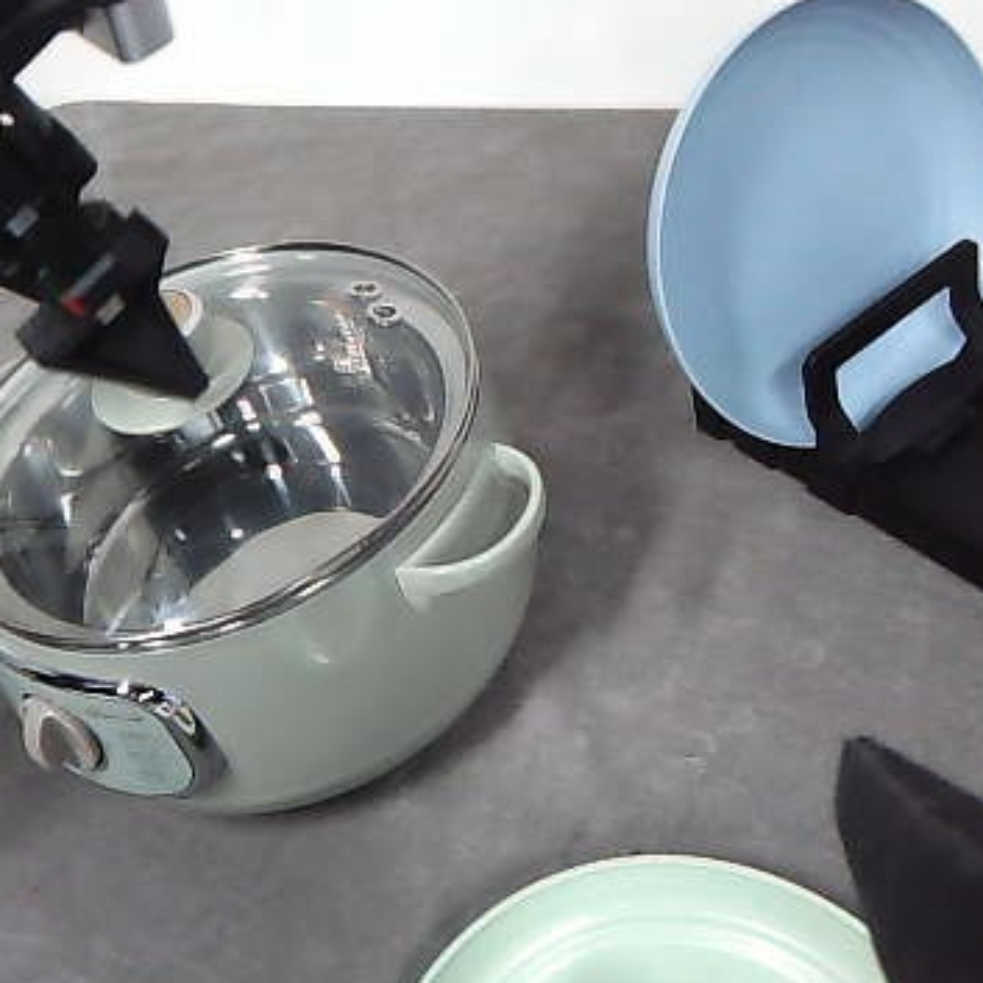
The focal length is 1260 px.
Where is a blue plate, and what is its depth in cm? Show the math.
Location: (836, 151)
Edge pixels: (667, 336), (979, 68)
Span in pixels = √((979 − 667)² + (336 − 68)²) = 411 px
True span ≈ 19.3 cm
Depth = focal length × true span / span in pixels = 1260 × 19.3 / 411 = 59.2 cm
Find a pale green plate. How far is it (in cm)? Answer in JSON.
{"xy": [725, 945], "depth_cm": 45.0}
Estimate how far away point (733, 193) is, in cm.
55.8
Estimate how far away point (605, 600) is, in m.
0.583
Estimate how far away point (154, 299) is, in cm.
47.1
